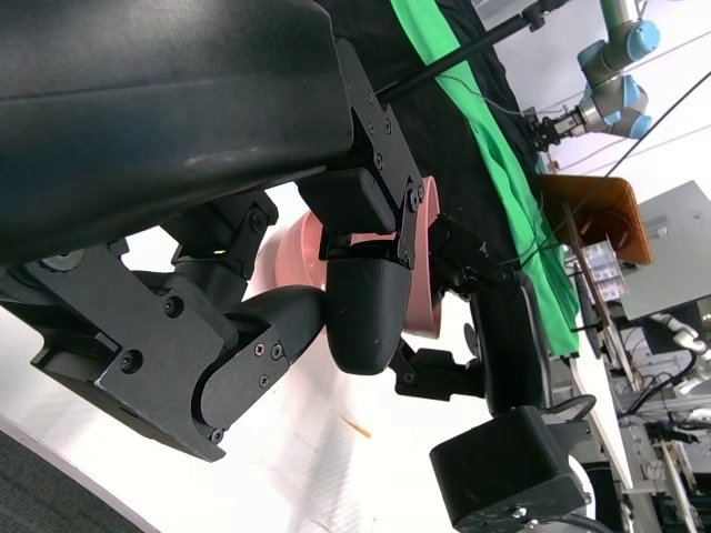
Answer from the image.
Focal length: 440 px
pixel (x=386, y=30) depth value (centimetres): 75.8
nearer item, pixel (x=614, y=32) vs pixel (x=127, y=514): pixel (x=127, y=514)
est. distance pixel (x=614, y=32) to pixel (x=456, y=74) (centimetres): 55.0
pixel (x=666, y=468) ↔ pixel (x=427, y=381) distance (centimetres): 379.7
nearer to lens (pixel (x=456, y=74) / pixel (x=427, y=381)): pixel (x=427, y=381)
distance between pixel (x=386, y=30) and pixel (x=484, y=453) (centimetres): 76.3
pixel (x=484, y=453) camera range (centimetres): 16.5
